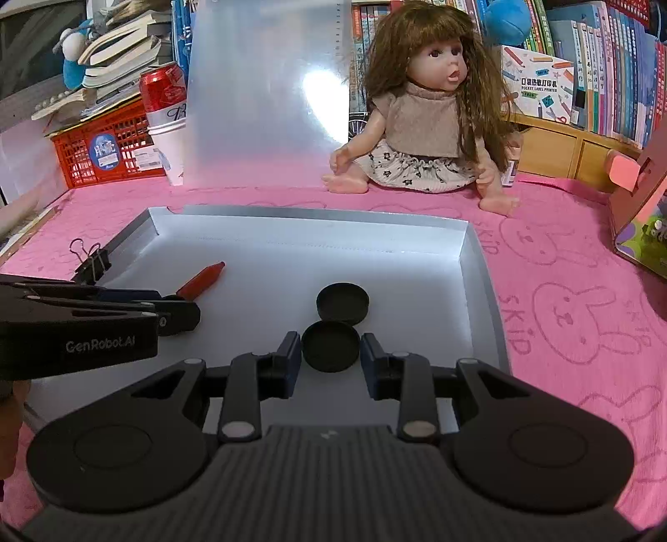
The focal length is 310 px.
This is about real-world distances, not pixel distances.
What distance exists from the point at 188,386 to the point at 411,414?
0.184 feet

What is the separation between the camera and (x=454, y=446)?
4.9 cm

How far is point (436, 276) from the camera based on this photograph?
21.6cm

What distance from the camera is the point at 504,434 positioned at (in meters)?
0.05

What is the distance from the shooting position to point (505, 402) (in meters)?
0.06

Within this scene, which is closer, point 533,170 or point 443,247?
point 443,247

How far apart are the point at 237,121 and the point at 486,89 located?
1.006ft

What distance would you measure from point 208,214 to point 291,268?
100 millimetres

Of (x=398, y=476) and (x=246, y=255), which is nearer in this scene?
(x=398, y=476)

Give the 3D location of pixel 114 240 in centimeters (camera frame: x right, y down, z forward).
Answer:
(-19.7, -2.3, 23.5)

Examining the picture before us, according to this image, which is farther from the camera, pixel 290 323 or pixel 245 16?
pixel 245 16

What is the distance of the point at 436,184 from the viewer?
12.80 inches

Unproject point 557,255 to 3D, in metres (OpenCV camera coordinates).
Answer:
(0.212, -0.009, 0.235)

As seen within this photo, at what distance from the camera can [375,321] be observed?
7.46 inches

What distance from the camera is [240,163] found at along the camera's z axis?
377 mm

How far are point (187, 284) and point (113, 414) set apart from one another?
6.68 inches

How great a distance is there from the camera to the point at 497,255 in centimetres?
24.0

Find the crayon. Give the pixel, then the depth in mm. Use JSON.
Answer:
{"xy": [200, 279], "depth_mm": 216}
